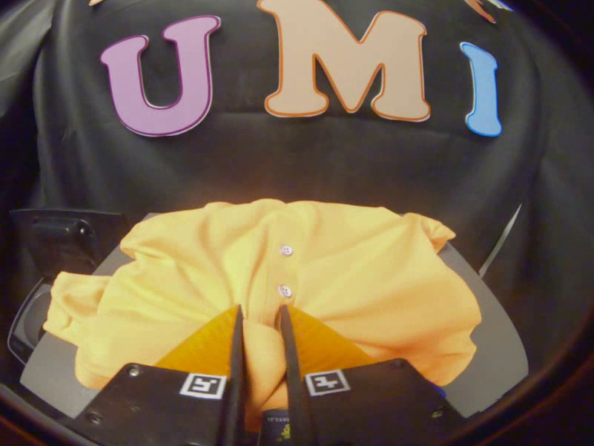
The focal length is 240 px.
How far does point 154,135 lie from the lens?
1.356ft

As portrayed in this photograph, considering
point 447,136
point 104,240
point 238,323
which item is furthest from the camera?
point 447,136

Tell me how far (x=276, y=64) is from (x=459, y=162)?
1.428ft

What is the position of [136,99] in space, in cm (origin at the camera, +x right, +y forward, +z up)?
(-32.9, 36.3, 29.9)

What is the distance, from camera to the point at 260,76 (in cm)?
34.9

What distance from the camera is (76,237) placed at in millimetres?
273

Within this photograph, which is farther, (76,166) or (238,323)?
(76,166)

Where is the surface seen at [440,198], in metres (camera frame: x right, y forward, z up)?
(0.329, 0.484, 0.060)

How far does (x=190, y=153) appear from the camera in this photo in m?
0.441

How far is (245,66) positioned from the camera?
336 millimetres

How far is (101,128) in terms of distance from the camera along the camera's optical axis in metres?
0.389

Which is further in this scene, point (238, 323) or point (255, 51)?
point (255, 51)

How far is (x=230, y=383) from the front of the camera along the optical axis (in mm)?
61

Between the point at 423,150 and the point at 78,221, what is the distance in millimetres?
636

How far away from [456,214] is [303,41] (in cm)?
53.7

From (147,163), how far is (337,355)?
548 mm

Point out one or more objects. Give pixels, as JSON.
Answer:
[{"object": "yellow-orange buttoned shirt", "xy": [350, 280]}, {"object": "washing machine", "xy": [495, 340]}]

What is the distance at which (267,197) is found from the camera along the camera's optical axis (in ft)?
1.612
